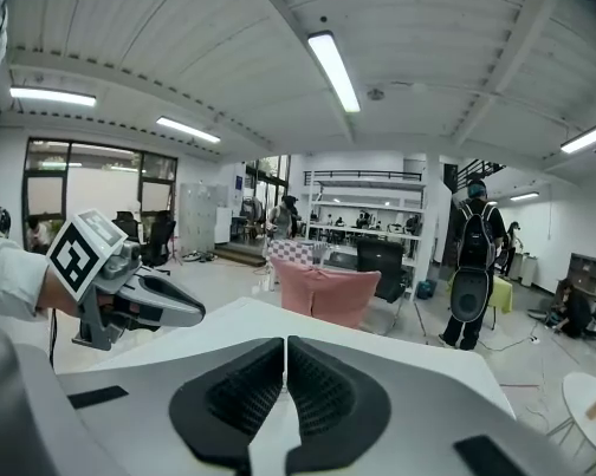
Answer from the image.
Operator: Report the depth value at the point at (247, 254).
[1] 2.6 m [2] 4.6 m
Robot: [2]
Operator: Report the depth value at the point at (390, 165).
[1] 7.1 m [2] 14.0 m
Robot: [1]
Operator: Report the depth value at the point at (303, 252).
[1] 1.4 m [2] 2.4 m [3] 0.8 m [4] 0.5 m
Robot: [2]
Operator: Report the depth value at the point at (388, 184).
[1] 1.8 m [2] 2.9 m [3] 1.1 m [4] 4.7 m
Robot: [2]
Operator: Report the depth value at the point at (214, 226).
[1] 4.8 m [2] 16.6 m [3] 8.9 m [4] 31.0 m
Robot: [1]
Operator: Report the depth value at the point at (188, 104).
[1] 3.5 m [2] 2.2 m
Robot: [2]
